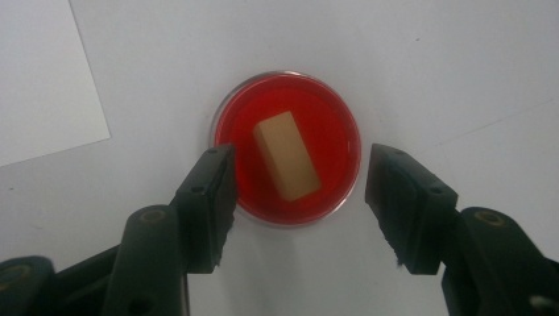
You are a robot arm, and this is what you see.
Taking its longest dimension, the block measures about 0.04 m.
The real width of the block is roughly 0.02 m.
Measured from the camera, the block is 0.12 m away.
